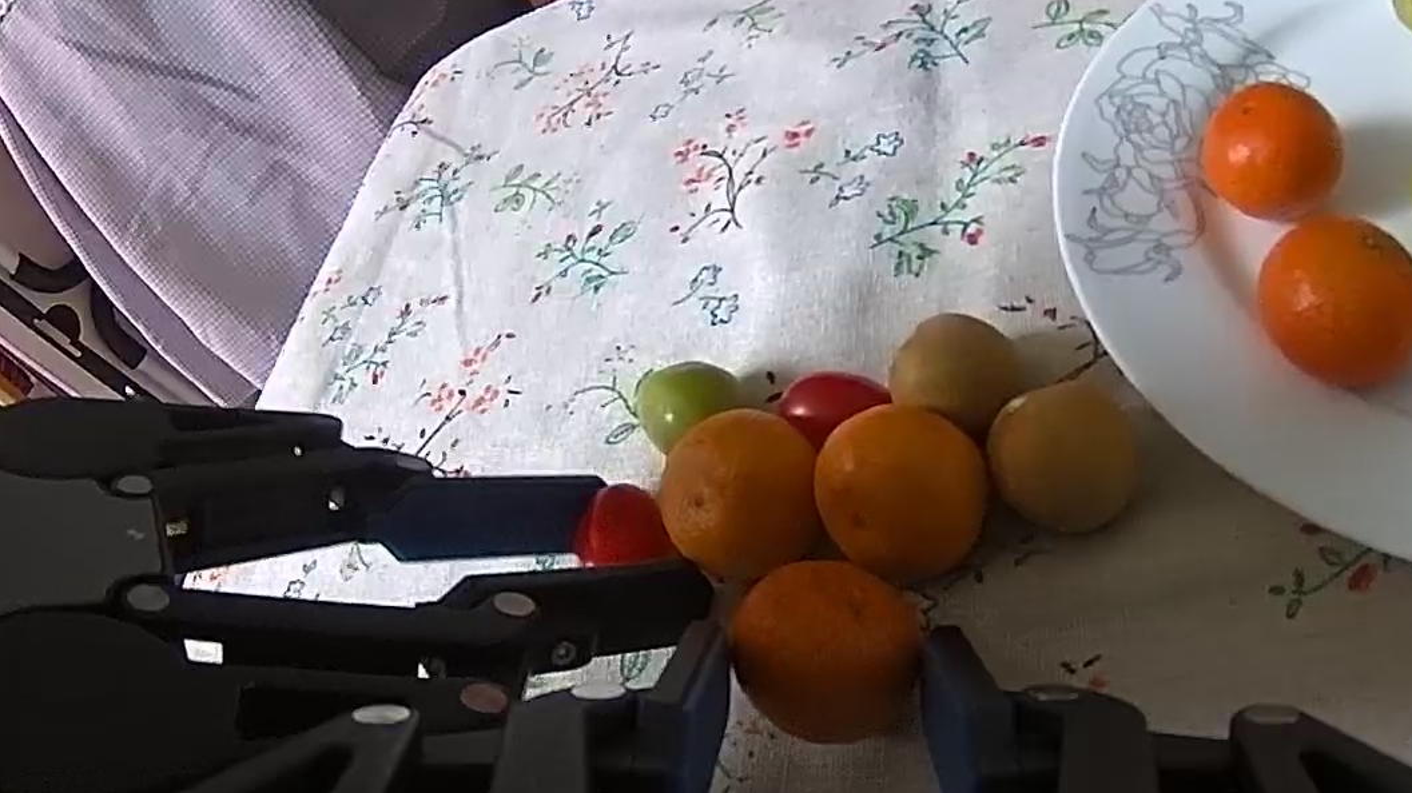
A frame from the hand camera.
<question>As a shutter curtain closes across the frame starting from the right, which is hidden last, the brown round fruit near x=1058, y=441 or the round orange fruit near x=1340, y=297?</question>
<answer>The brown round fruit</answer>
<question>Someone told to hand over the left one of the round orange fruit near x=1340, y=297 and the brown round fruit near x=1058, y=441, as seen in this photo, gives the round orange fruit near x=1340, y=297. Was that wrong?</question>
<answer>Yes</answer>
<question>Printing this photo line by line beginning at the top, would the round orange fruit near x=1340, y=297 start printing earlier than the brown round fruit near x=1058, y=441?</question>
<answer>Yes</answer>
